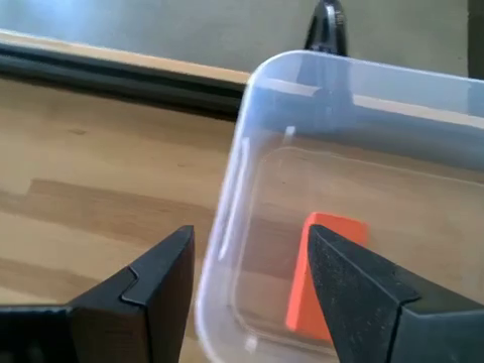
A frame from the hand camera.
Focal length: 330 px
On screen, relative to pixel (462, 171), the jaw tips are lower.
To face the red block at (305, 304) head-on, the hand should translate 29mm to the right and 56mm down.
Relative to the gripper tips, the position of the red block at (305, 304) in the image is lower.
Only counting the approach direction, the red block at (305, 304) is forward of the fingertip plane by 33mm.
